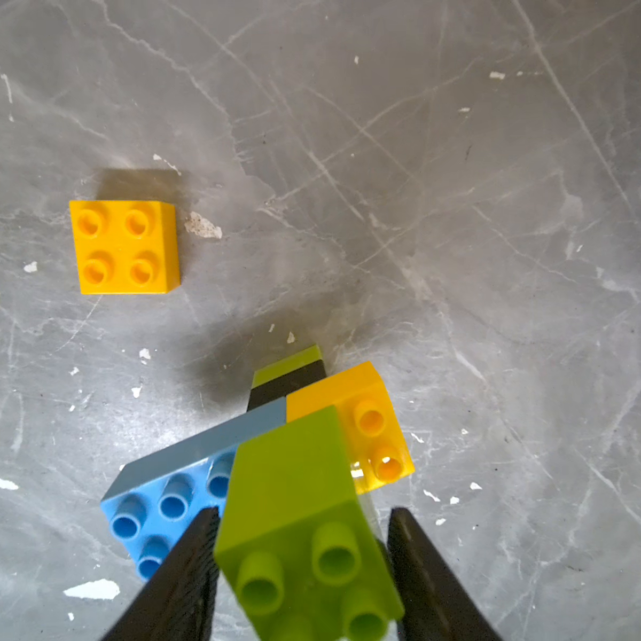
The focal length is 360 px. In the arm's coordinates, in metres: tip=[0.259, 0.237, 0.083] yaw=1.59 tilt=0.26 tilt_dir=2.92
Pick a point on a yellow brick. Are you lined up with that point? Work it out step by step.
Yellow brick: at (124, 232)
Where the gripper would land: (302, 525)
Error right in the picture ≈ -0.063 m
Error up in the picture ≈ 0.071 m
Picture right, in the arm's axes = (cos(yaw), sin(yaw)) = (cos(1.59), sin(1.59)) = (-0.019, 1.000)
Picture up, in the arm's axes = (-sin(yaw), cos(yaw)) = (-1.000, -0.019)
Move = error right * picture right + error up * picture up = -0.063 * (-0.019, 1.000) + 0.071 * (-1.000, -0.019) = (-0.070, -0.064) m
Target = tip + move = (0.259, 0.237) + (-0.070, -0.064) = (0.189, 0.173) m
Length of the move = sqrt((-0.070)^2 + (-0.064)^2) = 0.095 m
Lined up (within 0.02 m)? 0.095 >= 0.02, so no
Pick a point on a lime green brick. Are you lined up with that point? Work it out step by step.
Lime green brick: at (298, 553)
Where the gripper would land: (302, 525)
Error right in the picture ≈ -0.003 m
Error up in the picture ≈ 0.014 m (as if seen from straight overhead; perspective puts the point's pixel below the landing spot)
Picture right, in the arm's axes = (cos(yaw), sin(yaw)) = (cos(1.59), sin(1.59)) = (-0.019, 1.000)
Picture up, in the arm's axes = (-sin(yaw), cos(yaw)) = (-1.000, -0.019)
Move = error right * picture right + error up * picture up = -0.003 * (-0.019, 1.000) + 0.014 * (-1.000, -0.019) = (-0.014, -0.003) m
Target = tip + move = (0.259, 0.237) + (-0.014, -0.003) = (0.245, 0.234) m
Length of the move = sqrt((-0.014)^2 + (-0.003)^2) = 0.014 m
Lined up (within 0.02 m)? 0.014 < 0.02, so yes
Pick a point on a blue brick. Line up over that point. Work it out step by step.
Blue brick: at (170, 484)
Where the gripper would land: (302, 525)
Error right in the picture ≈ -0.041 m
Error up in the picture ≈ -0.002 m
Picture right, in the arm's axes = (cos(yaw), sin(yaw)) = (cos(1.59), sin(1.59)) = (-0.019, 1.000)
Picture up, in the arm's axes = (-sin(yaw), cos(yaw)) = (-1.000, -0.019)
Move = error right * picture right + error up * picture up = -0.041 * (-0.019, 1.000) + (-0.002) * (-1.000, -0.019) = (0.003, -0.041) m
Target = tip + move = (0.259, 0.237) + (0.003, -0.041) = (0.262, 0.196) m
Length of the move = sqrt(0.003^2 + (-0.041)^2) = 0.041 m
Lined up before the move (within 0.02 m)? 0.041 >= 0.02, so no
